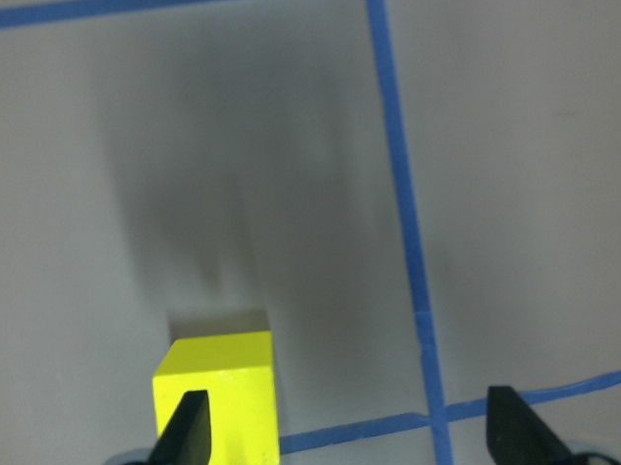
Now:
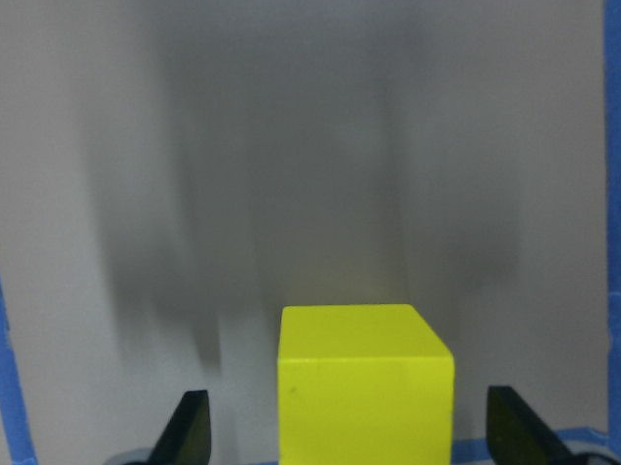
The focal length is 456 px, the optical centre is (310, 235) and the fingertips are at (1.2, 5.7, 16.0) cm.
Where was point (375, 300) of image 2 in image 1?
[245, 329]
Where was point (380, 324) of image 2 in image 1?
[237, 347]
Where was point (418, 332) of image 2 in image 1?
[259, 351]
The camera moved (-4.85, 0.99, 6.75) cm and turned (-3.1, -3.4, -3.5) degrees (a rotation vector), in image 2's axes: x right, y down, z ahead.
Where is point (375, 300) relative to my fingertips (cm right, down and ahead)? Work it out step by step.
In image 1: (245, 329)
Lens distortion: small
With the camera's turn undone = (245, 329) rotated by (3.1, 3.4, 3.5) degrees = (268, 300)
Parallax in x = 268 - 375 = -107 px
Pixels from centre = 268 - 310 = -42 px
Depth = (focal length · move right - pixels from centre · move ahead) / parallax = (456 · (-4.85) - (-42) · 6.75) / (-107) = (-2211.6 - (-283.5)) / (-107) = -1928.1 / (-107) = 18.0 cm
Right of the camera = (x - centre x) · depth / focal length = (375 - 310) · 18.0 / 456 = 2.6 cm
Down from the camera = (y - centre y) · depth / focal length = (300 - 235) · 18.0 / 456 = 2.6 cm
From the fingertips = (right, down, depth) - fingertips = (2.6, 2.6, 18.0) - (1.2, 5.7, 16.0) = (1.4, -3.1, 2.0) cm
Between the fingers? no
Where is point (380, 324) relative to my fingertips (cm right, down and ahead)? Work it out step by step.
In image 1: (237, 347)
Lens distortion: small
With the camera's turn undone = (237, 347) rotated by (3.1, 3.4, 3.5) degrees = (259, 317)
Parallax in x = 259 - 380 = -121 px
Pixels from centre = 259 - 310 = -51 px
Depth = (focal length · move right - pixels from centre · move ahead) / parallax = (456 · (-4.85) - (-51) · 6.75) / (-121) = (-2211.6 - (-344.25)) / (-121) = -1867.35 / (-121) = 15.4 cm
Right of the camera = (x - centre x) · depth / focal length = (380 - 310) · 15.4 / 456 = 2.4 cm
Down from the camera = (y - centre y) · depth / focal length = (324 - 235) · 15.4 / 456 = 3.0 cm
From the fingertips = (right, down, depth) - fingertips = (2.4, 3.0, 15.4) - (1.2, 5.7, 16.0) = (1.2, -2.7, -0.6) cm
Between the fingers? no
